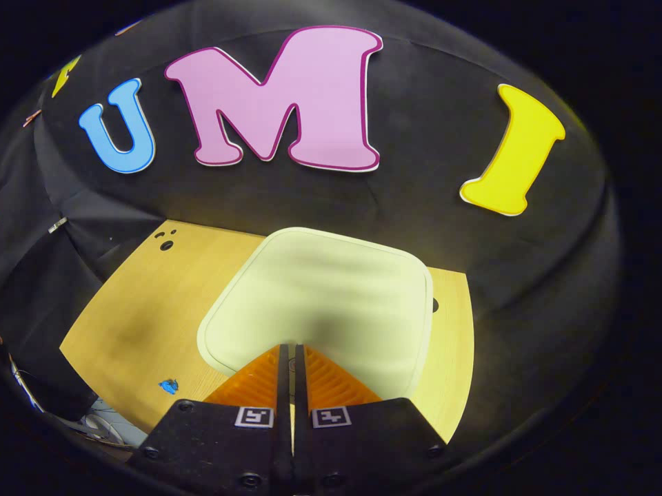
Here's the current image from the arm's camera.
Give me the range from the camera to the surface at (x=450, y=382).
Answer: 13.6 in
Give me the range from the camera to the surface at (x=452, y=184).
Answer: 12.4 in
Give me the range from the camera to the surface at (x=469, y=224).
Answer: 14.9 in
Give me the range from the camera to the surface at (x=432, y=177).
Answer: 12.4 in
Give me the range from the camera to the surface at (x=443, y=133).
Answer: 9.6 in
